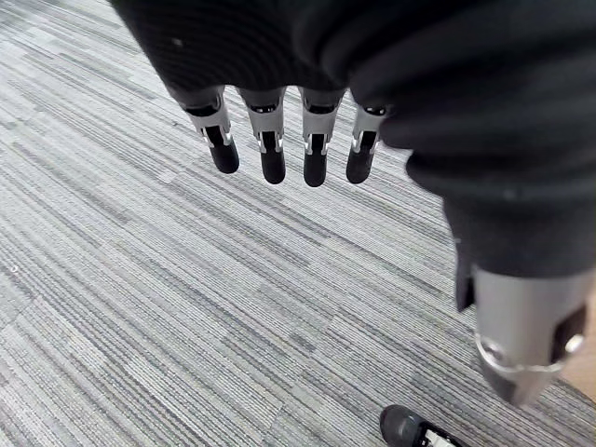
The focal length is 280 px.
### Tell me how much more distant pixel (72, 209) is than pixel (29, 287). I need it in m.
0.094

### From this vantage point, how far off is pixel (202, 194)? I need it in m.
0.644

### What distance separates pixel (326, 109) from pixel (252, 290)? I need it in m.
0.453

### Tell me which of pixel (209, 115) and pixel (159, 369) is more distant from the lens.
pixel (159, 369)

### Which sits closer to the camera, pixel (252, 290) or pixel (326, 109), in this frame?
pixel (326, 109)

